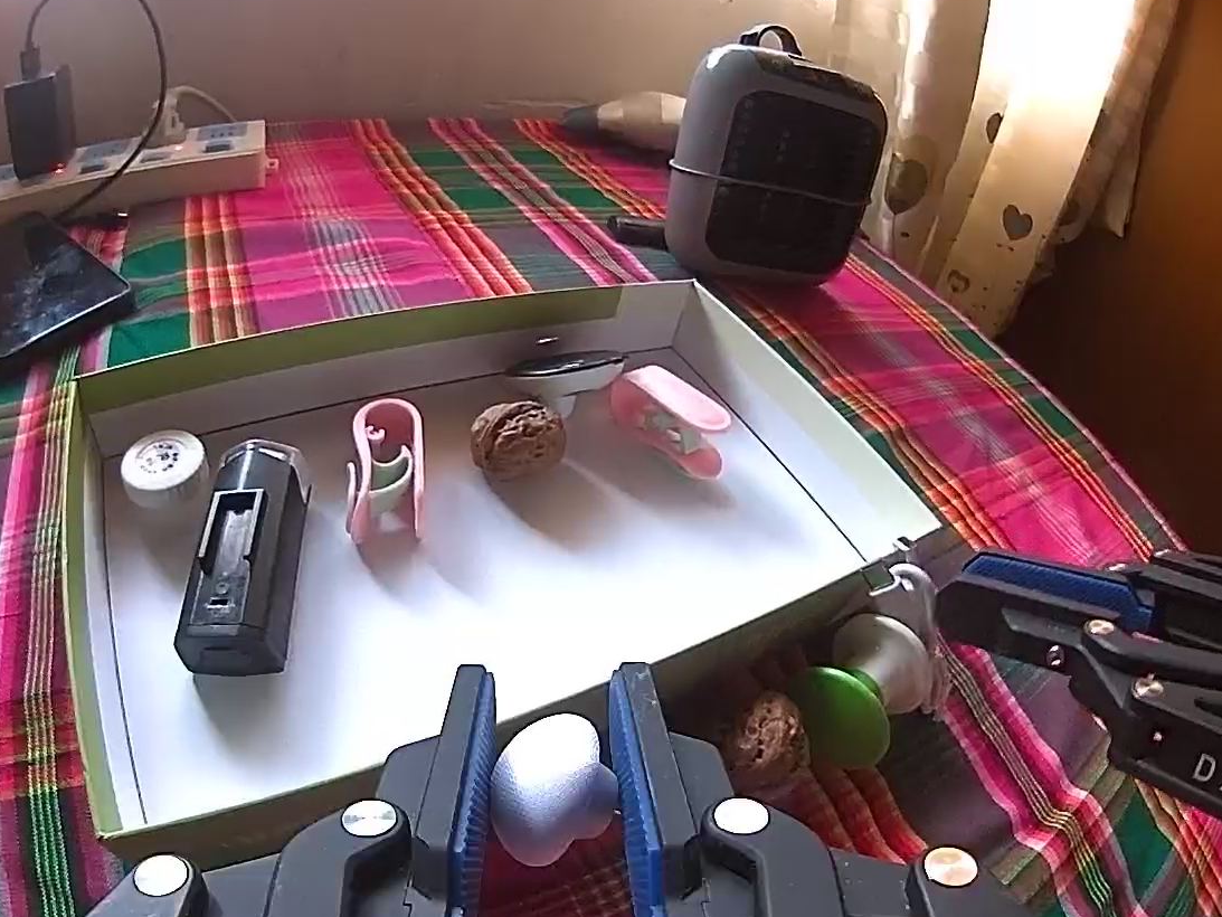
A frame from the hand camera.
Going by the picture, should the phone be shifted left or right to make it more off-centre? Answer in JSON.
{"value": "left"}
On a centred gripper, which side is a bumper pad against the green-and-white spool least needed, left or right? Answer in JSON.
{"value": "left"}
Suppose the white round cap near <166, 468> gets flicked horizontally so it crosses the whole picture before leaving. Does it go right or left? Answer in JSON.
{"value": "right"}
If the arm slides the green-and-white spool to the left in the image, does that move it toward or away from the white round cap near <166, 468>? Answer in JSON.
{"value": "toward"}
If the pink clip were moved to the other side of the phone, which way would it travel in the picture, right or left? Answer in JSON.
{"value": "left"}
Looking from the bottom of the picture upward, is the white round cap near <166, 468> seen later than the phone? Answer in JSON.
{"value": "no"}
